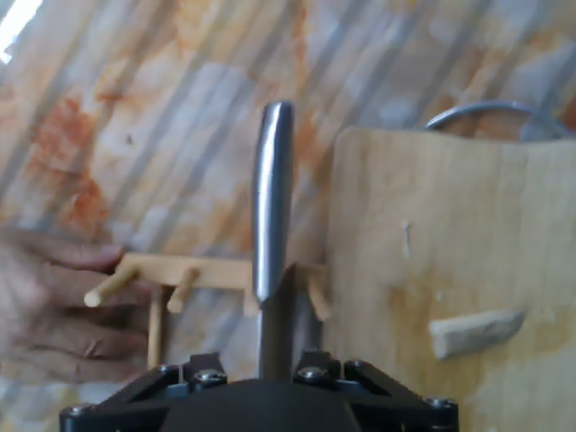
How far is pixel <340, 107> from me, looking through this camera?
A) 407 millimetres
B) 271 millimetres
Answer: A) 407 millimetres
How far is pixel <363, 354> from me, looking through this camera?
A) 408 millimetres
B) 41 millimetres
C) 88 millimetres
D) 189 millimetres
Answer: A) 408 millimetres
Please determine how far apart pixel <466, 34> and pixel <340, 107> are.
A) 106 millimetres
B) 49 millimetres
Answer: A) 106 millimetres
Estimate how far from the lens pixel <334, 256> is.
A) 239 millimetres
B) 669 millimetres
C) 143 millimetres
D) 400 millimetres
Answer: D) 400 millimetres
what depth is pixel <489, 202> at
A) 401 millimetres
B) 1439 millimetres
C) 760 millimetres
Answer: A) 401 millimetres
What is the distance between the camera and pixel <466, 34>?
A) 254 millimetres
B) 1032 millimetres
C) 647 millimetres
D) 406 millimetres
Answer: D) 406 millimetres
